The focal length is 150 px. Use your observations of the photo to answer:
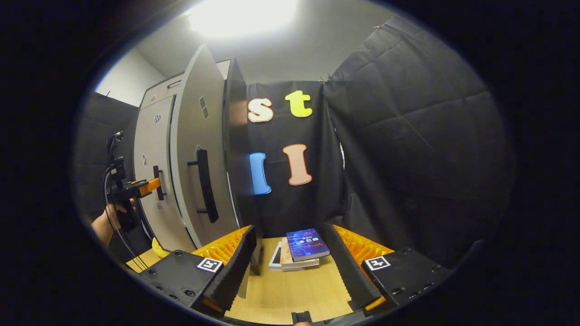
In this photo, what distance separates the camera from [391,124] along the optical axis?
477mm

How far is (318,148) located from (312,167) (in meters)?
0.16

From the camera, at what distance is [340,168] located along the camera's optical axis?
926 mm

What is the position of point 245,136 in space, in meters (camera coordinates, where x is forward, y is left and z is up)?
(0.671, 0.222, 0.164)

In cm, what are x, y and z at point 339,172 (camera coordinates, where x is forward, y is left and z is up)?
(92.9, -31.7, -4.8)

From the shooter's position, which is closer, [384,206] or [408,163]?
[408,163]

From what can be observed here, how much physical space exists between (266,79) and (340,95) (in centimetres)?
66.7

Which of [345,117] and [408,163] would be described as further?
[345,117]

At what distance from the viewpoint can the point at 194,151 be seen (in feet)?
0.73

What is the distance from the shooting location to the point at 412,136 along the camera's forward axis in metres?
0.39

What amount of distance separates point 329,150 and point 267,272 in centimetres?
90.2

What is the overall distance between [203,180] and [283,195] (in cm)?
80.4

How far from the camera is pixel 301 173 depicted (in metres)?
0.99

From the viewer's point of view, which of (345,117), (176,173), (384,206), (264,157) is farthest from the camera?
(264,157)

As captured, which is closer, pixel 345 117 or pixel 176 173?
pixel 176 173

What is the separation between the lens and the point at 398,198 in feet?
1.74

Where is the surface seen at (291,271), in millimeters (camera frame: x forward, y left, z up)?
(479, 0, -517)

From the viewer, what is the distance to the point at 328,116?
0.98 meters

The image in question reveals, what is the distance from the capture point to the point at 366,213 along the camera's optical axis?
758 mm

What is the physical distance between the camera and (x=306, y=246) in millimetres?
574

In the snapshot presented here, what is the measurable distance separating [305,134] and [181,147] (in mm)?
894

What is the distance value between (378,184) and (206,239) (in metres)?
0.76

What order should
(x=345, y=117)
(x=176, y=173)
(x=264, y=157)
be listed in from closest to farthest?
(x=176, y=173)
(x=345, y=117)
(x=264, y=157)
